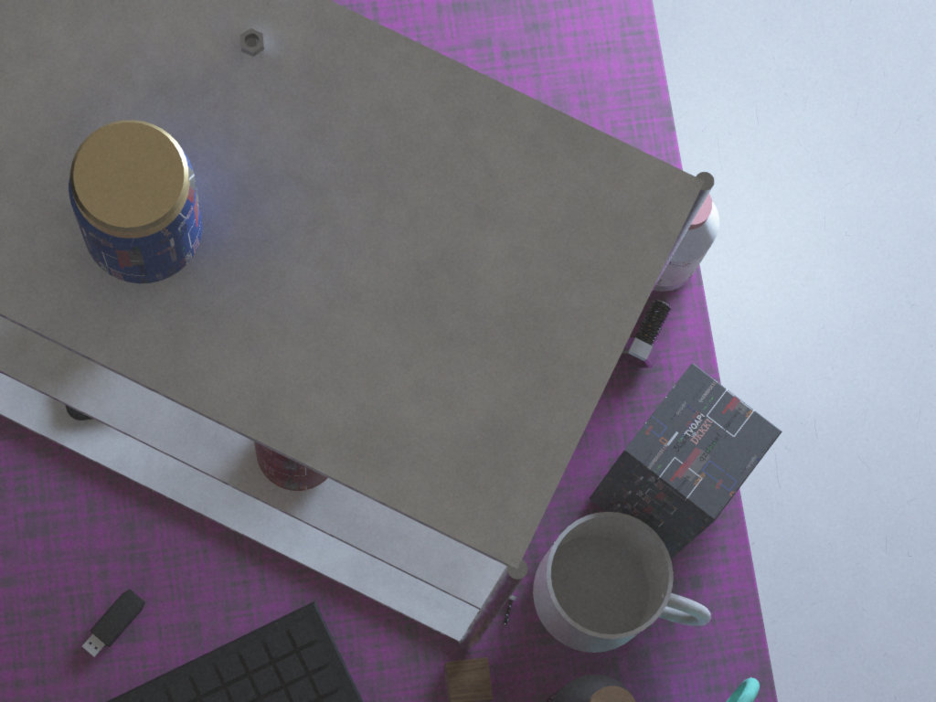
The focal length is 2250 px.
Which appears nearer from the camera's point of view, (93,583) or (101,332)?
(101,332)

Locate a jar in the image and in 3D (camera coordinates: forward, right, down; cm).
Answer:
[135,201], at (114.6, -16.9, -7.6)

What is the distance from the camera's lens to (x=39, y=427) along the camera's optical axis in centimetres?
164.0

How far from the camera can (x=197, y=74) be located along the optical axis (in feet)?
4.163

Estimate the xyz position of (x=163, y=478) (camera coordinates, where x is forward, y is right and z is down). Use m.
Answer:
(1.637, -0.222, 0.093)

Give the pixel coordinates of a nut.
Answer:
[250,35]

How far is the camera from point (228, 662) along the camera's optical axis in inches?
63.04

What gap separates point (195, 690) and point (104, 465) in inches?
6.98

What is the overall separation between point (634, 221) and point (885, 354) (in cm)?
128.7

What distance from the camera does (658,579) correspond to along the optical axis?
1.600 metres

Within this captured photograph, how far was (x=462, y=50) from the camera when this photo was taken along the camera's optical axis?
173.5 cm

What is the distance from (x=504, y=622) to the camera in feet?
5.362

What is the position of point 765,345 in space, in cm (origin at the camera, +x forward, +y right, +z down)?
(249.0, 32.9, -0.7)

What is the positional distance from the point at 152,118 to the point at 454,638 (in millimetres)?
524

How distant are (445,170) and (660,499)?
1.159 ft

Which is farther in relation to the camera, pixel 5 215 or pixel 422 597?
pixel 422 597

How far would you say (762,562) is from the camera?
2434 millimetres

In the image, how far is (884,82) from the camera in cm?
256.9

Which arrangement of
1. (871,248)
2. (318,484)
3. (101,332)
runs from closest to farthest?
(101,332) → (318,484) → (871,248)
